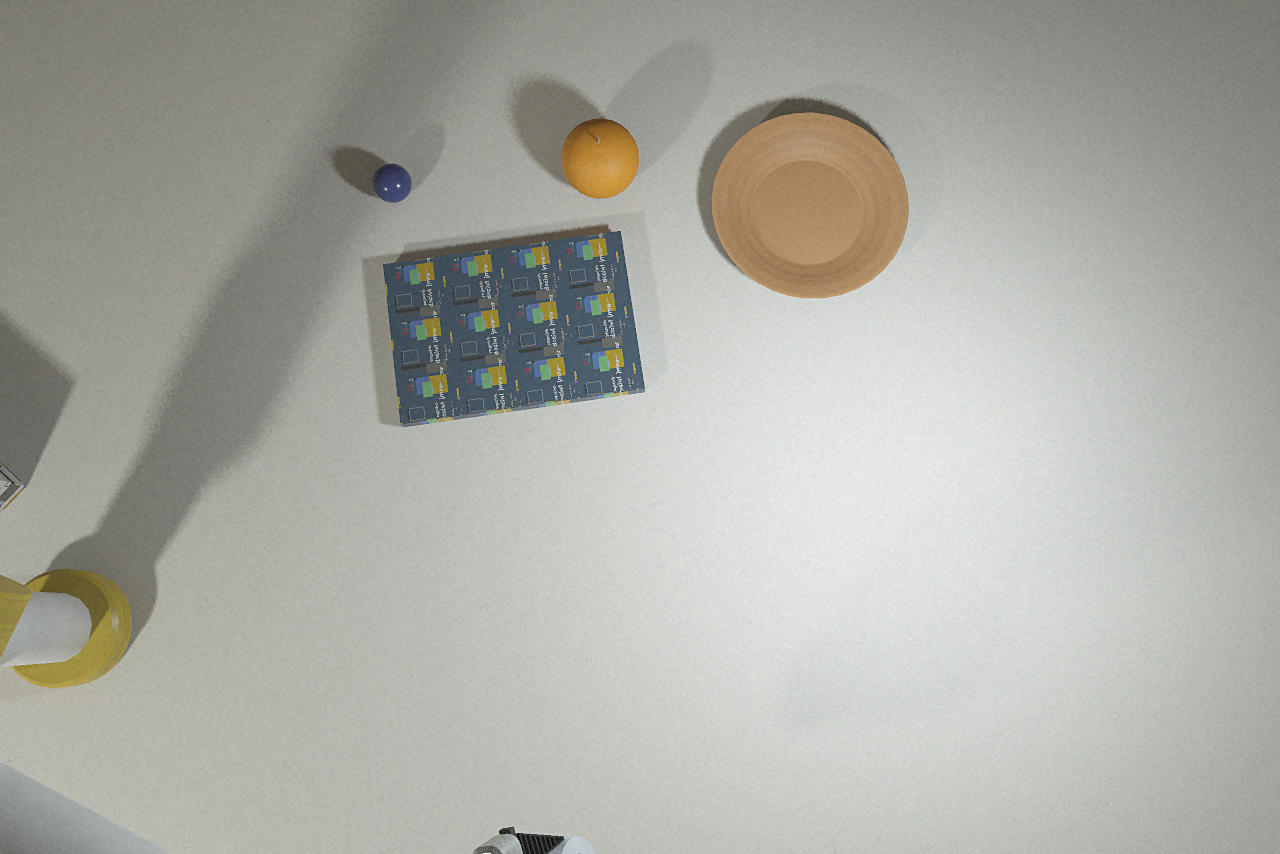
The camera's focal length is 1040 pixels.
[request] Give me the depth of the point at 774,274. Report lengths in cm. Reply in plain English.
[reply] The point at 774,274 sits about 105.3 cm away.
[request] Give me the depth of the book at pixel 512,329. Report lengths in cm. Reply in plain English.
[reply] The book at pixel 512,329 sits about 103.9 cm away.
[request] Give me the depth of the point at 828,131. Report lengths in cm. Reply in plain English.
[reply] The point at 828,131 sits about 107.8 cm away.
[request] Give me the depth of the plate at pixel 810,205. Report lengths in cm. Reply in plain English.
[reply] The plate at pixel 810,205 sits about 107.8 cm away.
